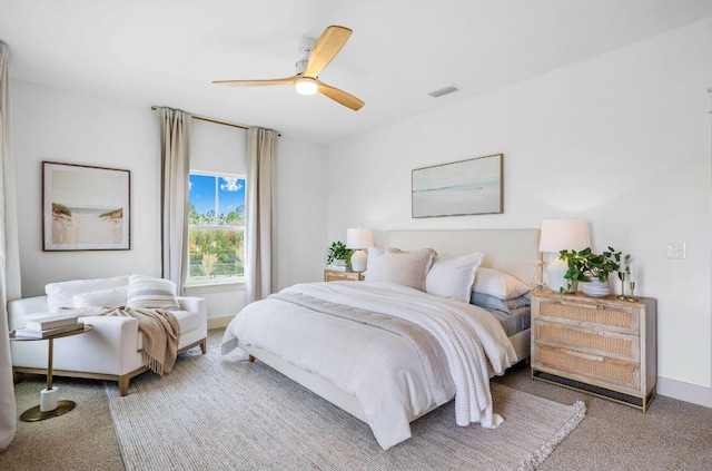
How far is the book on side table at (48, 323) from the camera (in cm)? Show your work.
Opposite edges: (25, 326), (78, 318)
Physical size ≈ 35.1 cm
Apparent size = sqrt((78 - 25)^2 + (326 - 318)^2) = 54 px
Focal length ≈ 370 px
Distance = focal length * physical size / apparent size = 370 * 35.1 / 54 = 240.5 cm
